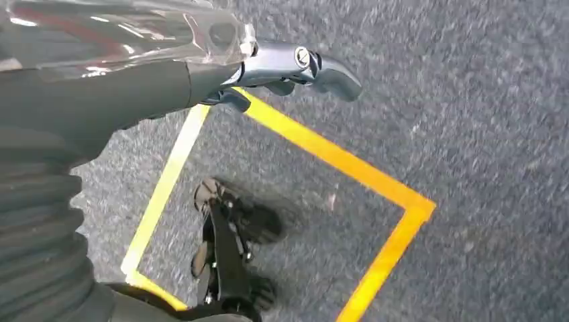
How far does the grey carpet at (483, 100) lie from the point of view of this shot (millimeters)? Approx. 396 millimeters.
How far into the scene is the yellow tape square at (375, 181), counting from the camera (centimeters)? Approx. 41.1 centimeters.
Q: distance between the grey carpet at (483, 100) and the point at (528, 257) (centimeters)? Approx. 23.7 centimeters.
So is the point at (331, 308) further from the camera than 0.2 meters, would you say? Yes.
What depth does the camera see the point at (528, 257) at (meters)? Approx. 0.411 meters.
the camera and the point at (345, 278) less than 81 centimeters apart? Yes.
